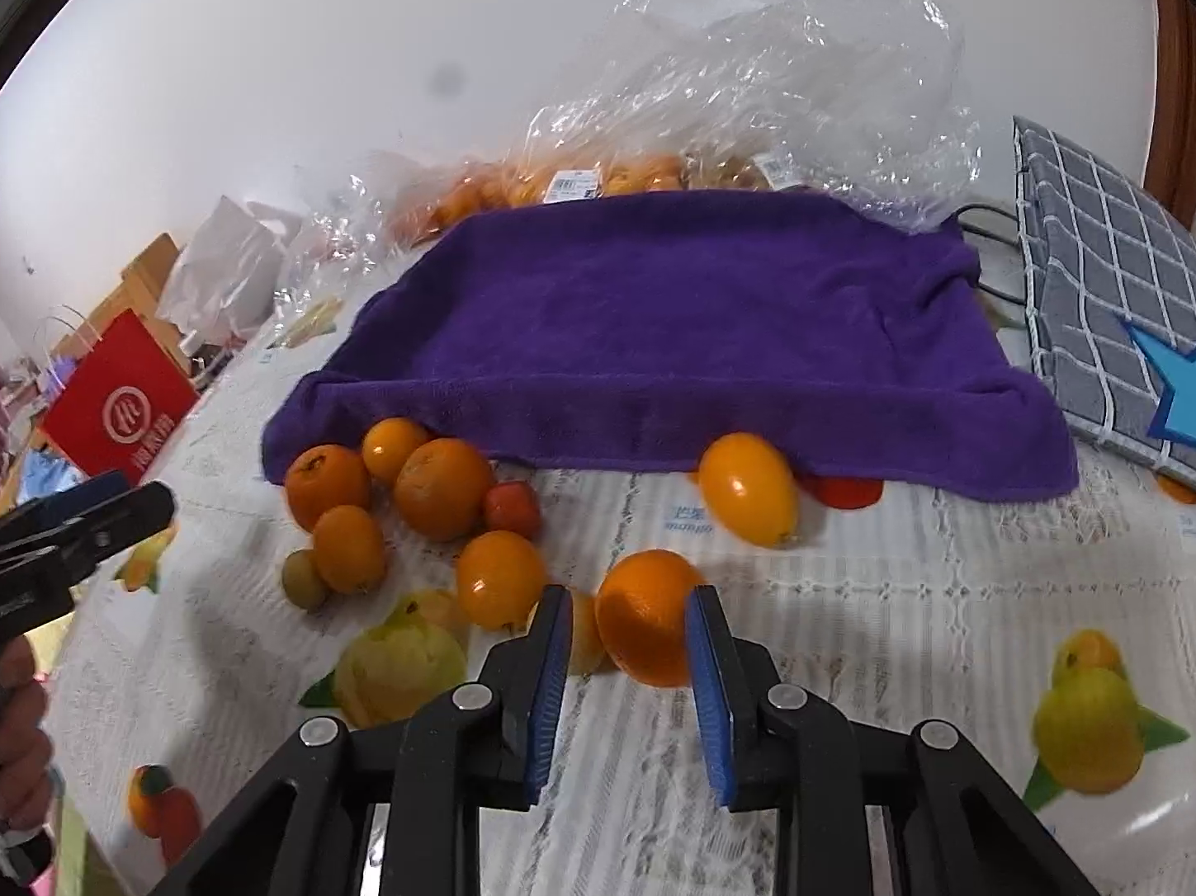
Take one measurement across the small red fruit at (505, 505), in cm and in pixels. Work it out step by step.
True size ≈ 2.1 cm
Edge pixels: (485, 500), (541, 514)
Apparent size = sqrt((541 - 485)^2 + (514 - 500)^2) = 58 px
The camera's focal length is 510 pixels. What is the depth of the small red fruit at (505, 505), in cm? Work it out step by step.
Distance from the camera = focal length * true size / apparent size = 510 * 2.1 / 58 = 18.5 cm
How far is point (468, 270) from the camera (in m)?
0.333
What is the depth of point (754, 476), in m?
0.164
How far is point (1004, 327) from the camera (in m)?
0.230
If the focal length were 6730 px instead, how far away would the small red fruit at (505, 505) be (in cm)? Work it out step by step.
Distance from the camera = focal length * true size / apparent size = 6730 * 2.1 / 58 = 243.7 cm
